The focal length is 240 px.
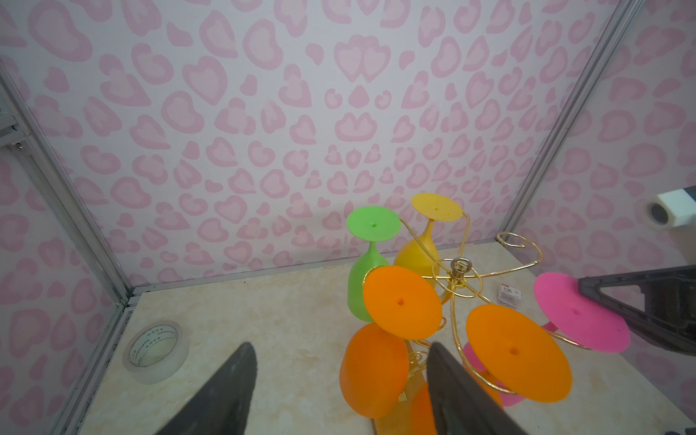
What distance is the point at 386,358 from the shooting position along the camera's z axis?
267 mm

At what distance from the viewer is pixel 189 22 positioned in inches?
16.04

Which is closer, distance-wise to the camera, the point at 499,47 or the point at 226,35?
the point at 226,35

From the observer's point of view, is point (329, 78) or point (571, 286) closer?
point (571, 286)

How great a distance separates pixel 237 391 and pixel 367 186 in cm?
60.9

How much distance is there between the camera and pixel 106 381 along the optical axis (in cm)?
46.0

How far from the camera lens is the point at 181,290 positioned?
0.63 meters

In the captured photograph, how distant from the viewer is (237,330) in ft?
1.83

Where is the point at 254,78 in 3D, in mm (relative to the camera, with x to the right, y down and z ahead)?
(-163, -253, 472)

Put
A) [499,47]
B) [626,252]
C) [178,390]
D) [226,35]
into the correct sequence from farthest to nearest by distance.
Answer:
[626,252] → [499,47] → [178,390] → [226,35]

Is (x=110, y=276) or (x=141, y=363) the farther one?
(x=110, y=276)

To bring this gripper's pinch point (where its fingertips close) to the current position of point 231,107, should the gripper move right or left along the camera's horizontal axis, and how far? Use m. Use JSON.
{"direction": "left", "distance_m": 0.215}

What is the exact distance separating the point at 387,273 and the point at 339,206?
1.419 feet

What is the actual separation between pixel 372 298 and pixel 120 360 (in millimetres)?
575

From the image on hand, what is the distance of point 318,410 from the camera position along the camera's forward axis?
0.45 metres

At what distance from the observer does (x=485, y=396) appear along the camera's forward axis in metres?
0.07

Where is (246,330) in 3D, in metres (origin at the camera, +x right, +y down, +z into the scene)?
(-0.212, 0.242, 0.558)

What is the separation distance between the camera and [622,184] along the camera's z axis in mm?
598

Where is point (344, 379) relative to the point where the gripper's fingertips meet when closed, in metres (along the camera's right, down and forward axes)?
(0.009, 0.140, 0.213)

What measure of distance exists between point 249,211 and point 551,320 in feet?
1.92

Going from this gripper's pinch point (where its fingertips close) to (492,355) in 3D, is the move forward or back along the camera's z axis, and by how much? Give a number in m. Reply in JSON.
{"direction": "forward", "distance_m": 0.099}

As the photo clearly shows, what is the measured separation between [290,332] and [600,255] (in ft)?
2.72

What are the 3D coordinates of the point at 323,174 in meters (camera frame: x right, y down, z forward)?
(-0.039, -0.101, 0.614)

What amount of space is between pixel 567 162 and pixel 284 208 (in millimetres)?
814

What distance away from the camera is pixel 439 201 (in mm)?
387

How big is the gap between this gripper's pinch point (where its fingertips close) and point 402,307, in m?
0.15

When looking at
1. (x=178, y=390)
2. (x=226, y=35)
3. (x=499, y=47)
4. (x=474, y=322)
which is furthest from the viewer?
(x=499, y=47)
